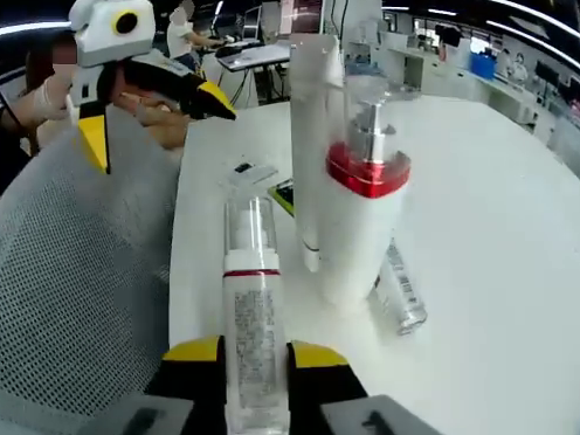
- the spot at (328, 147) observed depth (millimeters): 129
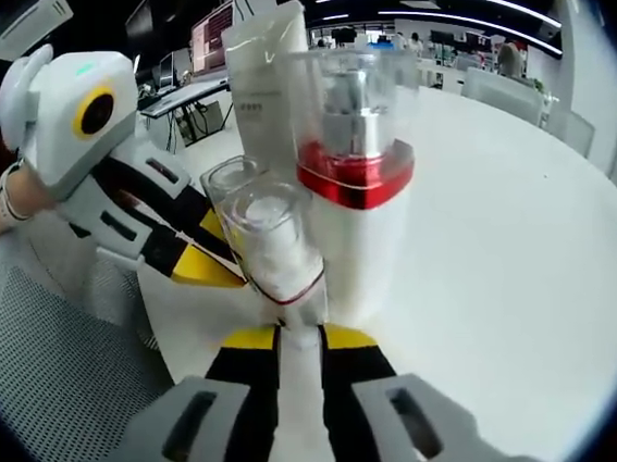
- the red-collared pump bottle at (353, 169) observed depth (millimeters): 67
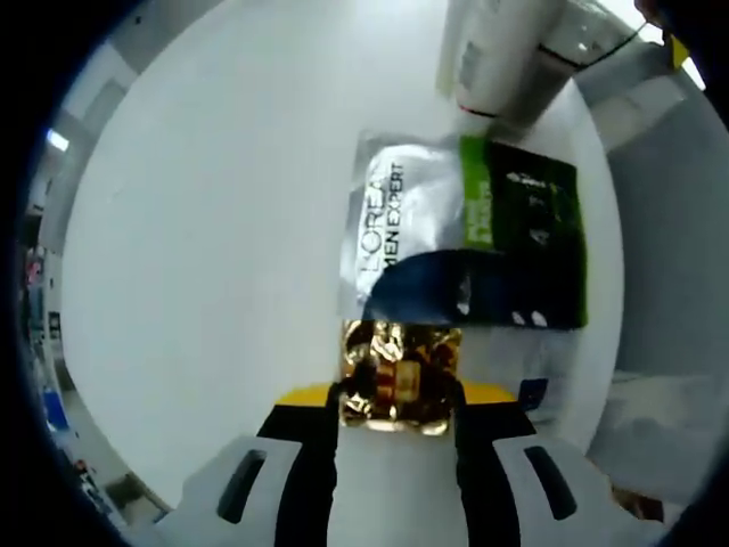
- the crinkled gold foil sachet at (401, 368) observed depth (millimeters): 120
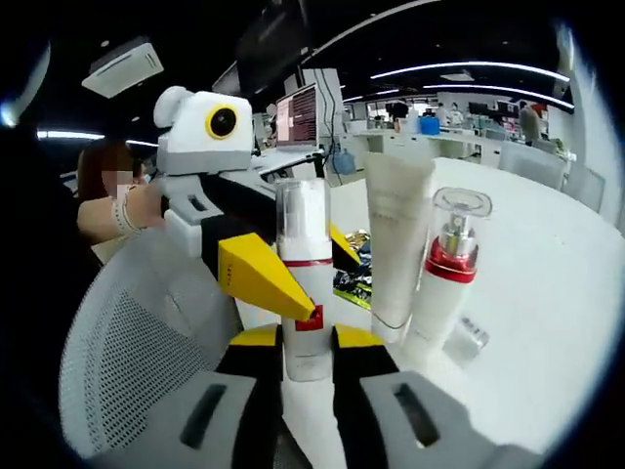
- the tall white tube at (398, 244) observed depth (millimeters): 135
